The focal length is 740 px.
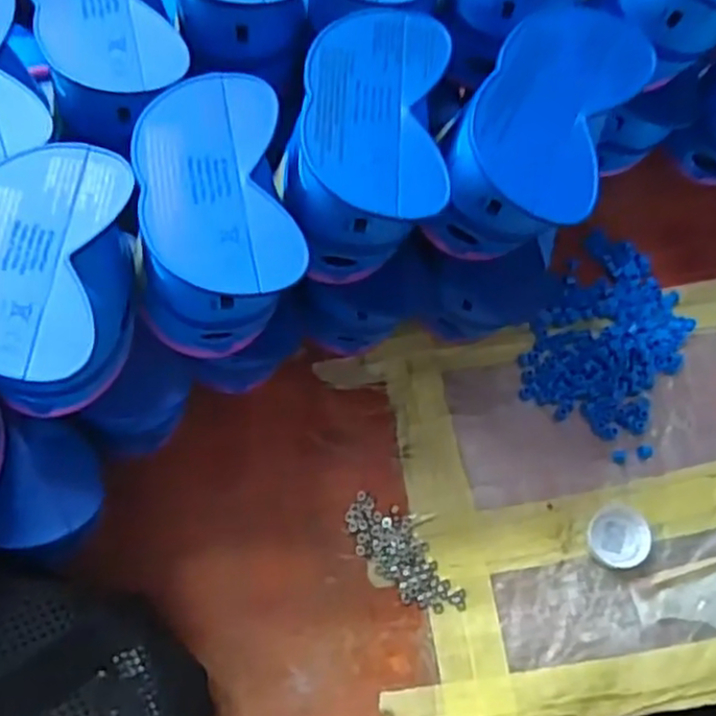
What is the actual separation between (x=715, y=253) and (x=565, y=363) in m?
0.135

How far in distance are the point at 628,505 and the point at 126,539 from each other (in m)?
0.265

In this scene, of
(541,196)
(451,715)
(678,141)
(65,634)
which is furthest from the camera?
(678,141)

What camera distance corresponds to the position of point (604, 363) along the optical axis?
0.414 m

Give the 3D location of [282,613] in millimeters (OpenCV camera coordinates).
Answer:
(-39, 133, 385)

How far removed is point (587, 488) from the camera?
1.308ft

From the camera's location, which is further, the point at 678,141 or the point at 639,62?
the point at 678,141

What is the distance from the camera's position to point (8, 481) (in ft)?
1.066

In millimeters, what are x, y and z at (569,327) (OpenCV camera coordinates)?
(124, -18, 433)

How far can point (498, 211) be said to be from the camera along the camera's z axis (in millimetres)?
313

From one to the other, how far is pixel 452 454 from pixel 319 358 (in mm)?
94

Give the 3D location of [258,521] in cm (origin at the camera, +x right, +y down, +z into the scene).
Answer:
(-5.4, 8.8, 40.0)

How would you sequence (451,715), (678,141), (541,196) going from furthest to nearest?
(678,141)
(451,715)
(541,196)

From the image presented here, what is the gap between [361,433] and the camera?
1.366ft

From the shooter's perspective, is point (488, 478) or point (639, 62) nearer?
point (639, 62)

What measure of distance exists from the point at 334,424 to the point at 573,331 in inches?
5.85

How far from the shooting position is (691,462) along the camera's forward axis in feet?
1.330

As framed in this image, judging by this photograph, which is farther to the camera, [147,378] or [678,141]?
[678,141]

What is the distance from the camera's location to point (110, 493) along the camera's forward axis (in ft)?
1.308

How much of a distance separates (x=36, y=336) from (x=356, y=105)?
0.495 feet

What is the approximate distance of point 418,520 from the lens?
15.53 inches

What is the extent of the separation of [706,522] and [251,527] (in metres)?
0.242

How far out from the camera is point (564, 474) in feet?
1.315
